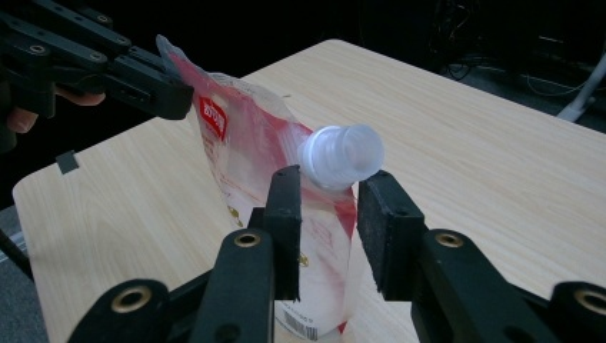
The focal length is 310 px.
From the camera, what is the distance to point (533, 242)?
0.293 metres

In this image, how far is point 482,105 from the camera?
0.453 m

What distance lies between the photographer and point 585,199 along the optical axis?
324 mm

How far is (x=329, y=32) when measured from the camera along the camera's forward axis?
1537 millimetres

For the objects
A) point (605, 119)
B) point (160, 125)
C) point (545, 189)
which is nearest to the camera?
point (545, 189)

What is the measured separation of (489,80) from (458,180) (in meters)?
1.612

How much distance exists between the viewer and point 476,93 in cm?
47.4

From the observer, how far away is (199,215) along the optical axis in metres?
0.343

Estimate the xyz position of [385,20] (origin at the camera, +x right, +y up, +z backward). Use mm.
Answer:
(390, 711, -1461)

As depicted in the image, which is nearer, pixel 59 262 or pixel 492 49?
pixel 59 262

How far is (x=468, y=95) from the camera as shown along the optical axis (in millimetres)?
473

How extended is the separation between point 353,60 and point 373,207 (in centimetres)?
53.9

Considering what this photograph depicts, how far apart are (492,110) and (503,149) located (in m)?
0.084

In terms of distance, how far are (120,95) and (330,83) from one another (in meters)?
0.398

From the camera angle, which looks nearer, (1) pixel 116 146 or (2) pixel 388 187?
(2) pixel 388 187

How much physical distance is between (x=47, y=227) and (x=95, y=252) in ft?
0.261

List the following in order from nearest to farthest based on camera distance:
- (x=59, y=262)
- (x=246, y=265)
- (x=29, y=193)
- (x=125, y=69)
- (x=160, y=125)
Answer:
(x=246, y=265) < (x=125, y=69) < (x=59, y=262) < (x=29, y=193) < (x=160, y=125)

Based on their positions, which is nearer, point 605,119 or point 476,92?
point 476,92

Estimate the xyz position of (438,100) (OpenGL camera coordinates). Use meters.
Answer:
(0.204, 0.106, -0.466)

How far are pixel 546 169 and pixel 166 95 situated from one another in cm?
40.5

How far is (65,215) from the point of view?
358 millimetres

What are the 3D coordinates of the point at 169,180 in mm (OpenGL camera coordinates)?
(-166, -12, -385)

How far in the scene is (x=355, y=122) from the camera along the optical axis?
1.448 feet
